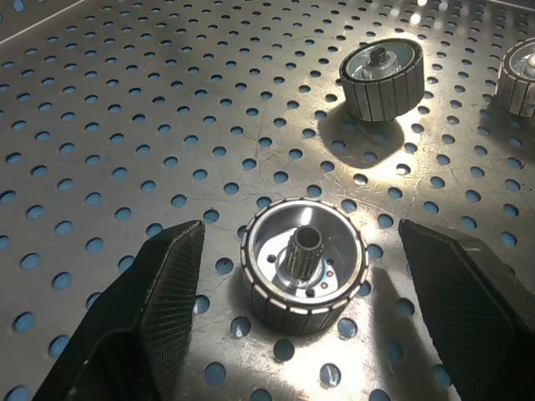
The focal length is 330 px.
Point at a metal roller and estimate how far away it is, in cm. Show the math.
Position in the image: (381, 75)
Edges: (342, 83), (423, 77)
Size in the image = √((423 − 342)² + (83 − 77)²) = 81 px
Actual size ≈ 3.4 cm
Distance = focal length × actual size ÷ size in the image = 330 × 3.4 ÷ 81 = 13.9 cm
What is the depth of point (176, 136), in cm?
14.6
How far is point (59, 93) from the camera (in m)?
0.161
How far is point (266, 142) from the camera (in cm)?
14.7
